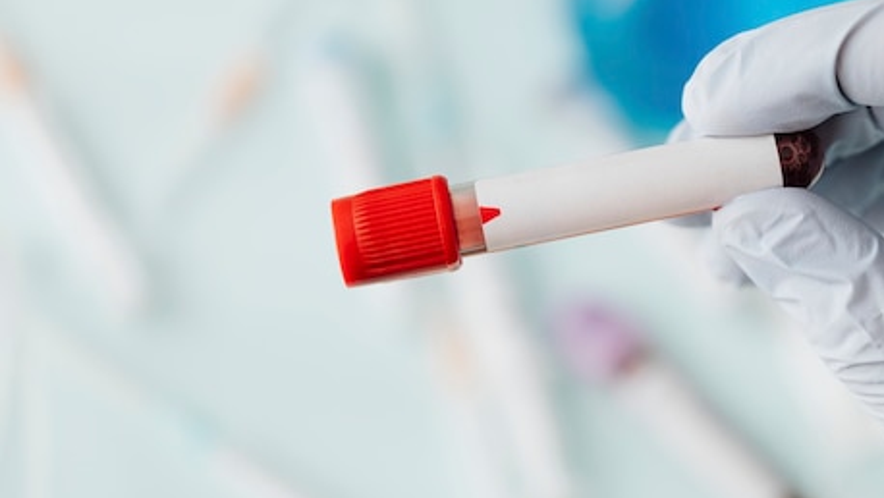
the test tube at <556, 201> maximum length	3.1 in
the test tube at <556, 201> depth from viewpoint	12.8 in
